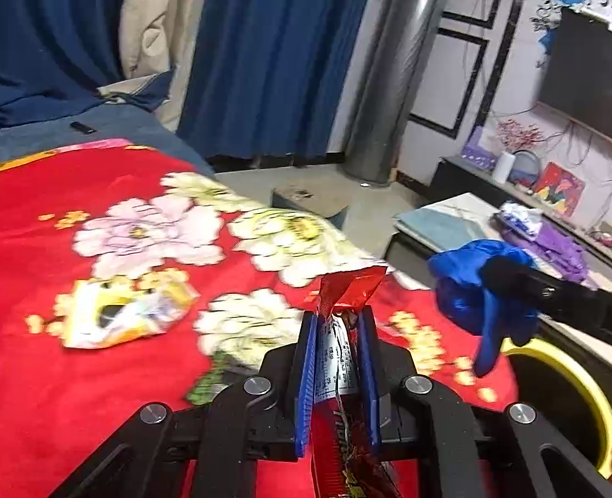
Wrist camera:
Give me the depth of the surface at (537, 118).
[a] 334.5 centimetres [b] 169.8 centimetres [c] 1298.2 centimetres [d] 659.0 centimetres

[b]

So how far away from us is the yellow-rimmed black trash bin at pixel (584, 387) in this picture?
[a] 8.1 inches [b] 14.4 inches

[b]

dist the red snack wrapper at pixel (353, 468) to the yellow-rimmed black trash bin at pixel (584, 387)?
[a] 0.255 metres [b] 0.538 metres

[b]

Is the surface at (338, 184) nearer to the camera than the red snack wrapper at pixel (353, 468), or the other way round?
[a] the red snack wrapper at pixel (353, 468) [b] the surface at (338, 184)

[a]

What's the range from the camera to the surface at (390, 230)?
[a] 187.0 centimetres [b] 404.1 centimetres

[a]

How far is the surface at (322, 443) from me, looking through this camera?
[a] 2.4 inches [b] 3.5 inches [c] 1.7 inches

[b]

